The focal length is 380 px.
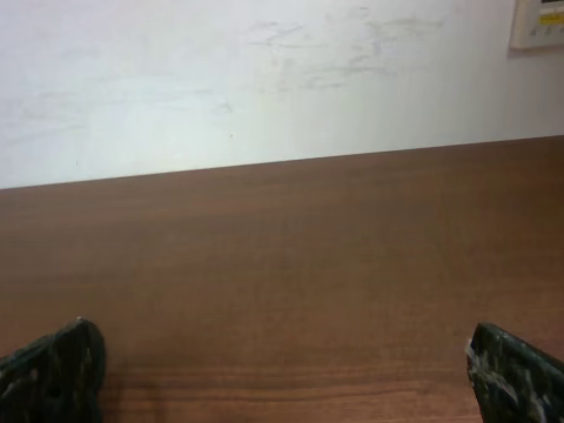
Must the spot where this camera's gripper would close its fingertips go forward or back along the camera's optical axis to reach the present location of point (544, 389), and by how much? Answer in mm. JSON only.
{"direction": "back", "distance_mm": 25}

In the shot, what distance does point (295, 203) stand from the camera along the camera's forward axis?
1.651 feet

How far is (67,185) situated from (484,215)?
63.0 cm

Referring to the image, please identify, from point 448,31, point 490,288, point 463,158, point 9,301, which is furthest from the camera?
point 463,158

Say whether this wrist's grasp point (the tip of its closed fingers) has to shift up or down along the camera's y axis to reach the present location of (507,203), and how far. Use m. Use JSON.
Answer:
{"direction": "up", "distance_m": 0.043}

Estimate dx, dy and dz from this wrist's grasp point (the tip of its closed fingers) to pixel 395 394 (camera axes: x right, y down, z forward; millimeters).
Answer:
(78, 91, 166)

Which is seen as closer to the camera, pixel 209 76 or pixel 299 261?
pixel 299 261

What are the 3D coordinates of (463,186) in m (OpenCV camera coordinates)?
(0.237, -0.033, 0.497)

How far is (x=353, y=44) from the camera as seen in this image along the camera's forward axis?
53.8 centimetres

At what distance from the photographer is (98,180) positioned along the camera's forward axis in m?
0.64

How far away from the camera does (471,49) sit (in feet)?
1.77

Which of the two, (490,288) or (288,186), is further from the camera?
(288,186)

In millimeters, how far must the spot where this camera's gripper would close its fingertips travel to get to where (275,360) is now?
216

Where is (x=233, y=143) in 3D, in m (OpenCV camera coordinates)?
(-0.078, -0.108, 0.609)

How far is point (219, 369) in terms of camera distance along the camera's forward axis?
29.3 centimetres

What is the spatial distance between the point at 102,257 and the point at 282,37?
0.38 m

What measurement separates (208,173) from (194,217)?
136mm

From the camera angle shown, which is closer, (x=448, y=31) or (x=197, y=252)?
(x=197, y=252)

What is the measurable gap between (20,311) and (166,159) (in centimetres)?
31.7

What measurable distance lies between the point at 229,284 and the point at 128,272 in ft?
0.40

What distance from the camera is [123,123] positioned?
593 millimetres

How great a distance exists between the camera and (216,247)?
0.44m

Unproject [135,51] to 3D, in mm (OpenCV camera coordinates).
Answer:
(-210, -230, 542)

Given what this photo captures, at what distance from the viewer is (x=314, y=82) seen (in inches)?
22.16

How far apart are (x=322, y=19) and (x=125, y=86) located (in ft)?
1.00

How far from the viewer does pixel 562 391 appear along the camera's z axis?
2.59 inches

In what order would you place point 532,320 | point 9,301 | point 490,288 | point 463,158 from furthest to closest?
point 463,158
point 9,301
point 490,288
point 532,320
